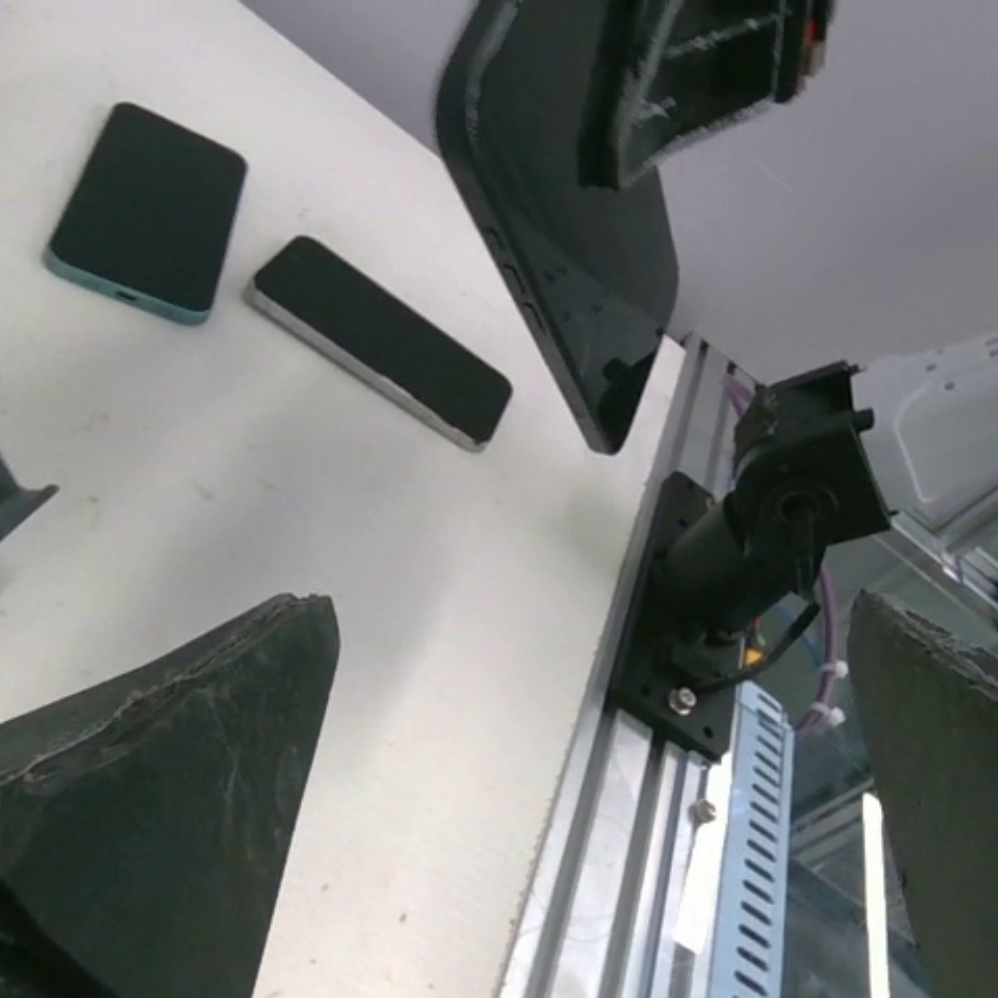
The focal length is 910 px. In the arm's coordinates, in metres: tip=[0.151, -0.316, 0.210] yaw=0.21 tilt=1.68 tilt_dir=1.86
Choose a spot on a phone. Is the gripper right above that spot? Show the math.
Phone: pixel (140, 240)
Where the gripper would land: (193, 980)
Error right in the image ≈ -0.131 m
Error up in the image ≈ 0.294 m
Image right, in the arm's axes = (cos(yaw), sin(yaw)) = (cos(0.21), sin(0.21)) = (0.978, 0.208)
Image up, in the arm's axes = (-sin(yaw), cos(yaw)) = (-0.208, 0.978)
Move = error right × image right + error up × image up = -0.131 × (0.978, 0.208) + 0.294 × (-0.208, 0.978) = (-0.189, 0.260) m
New position = tip + move = (0.151, -0.316) + (-0.189, 0.260) = (-0.038, -0.056) m
Distance to move = √((-0.189)² + 0.260²) = 0.321 m
Lined up (within 0.02 m)? 0.321 ≥ 0.02, so no
